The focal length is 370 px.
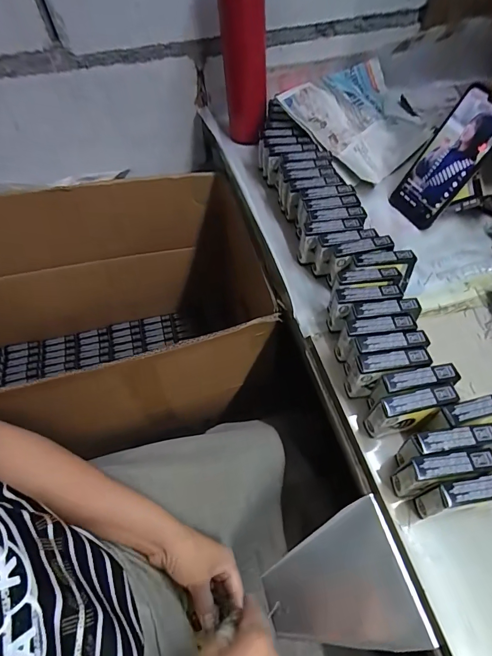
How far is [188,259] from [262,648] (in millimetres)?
672

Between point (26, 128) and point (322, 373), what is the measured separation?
24.28 inches

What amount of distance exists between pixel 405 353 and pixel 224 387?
30.1cm

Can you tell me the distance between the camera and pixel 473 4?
711mm

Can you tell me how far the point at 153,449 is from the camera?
0.502 m

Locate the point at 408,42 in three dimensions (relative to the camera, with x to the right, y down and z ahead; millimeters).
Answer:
(305, -532, 730)

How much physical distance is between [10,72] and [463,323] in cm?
71.1

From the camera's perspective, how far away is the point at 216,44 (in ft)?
2.119

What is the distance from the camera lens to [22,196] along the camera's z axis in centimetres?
60.9

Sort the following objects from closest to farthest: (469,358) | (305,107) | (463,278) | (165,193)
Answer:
(469,358) → (463,278) → (305,107) → (165,193)

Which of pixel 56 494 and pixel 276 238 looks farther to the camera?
pixel 276 238

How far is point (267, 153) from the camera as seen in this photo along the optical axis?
0.579 metres

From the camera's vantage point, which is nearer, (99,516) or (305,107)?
(99,516)

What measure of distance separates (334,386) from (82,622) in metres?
0.297

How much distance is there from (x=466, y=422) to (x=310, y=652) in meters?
0.334

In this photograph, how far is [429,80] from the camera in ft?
2.622

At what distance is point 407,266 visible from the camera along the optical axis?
0.431 metres

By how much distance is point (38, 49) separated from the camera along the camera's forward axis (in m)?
0.572

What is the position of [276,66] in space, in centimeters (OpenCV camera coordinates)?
(5.5, -45.1, 68.2)

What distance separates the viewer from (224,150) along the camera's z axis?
0.666 meters

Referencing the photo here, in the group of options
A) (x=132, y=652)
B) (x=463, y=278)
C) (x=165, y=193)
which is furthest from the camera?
(x=165, y=193)

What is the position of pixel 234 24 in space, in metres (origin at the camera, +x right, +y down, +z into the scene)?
(-0.016, -0.466, 0.614)
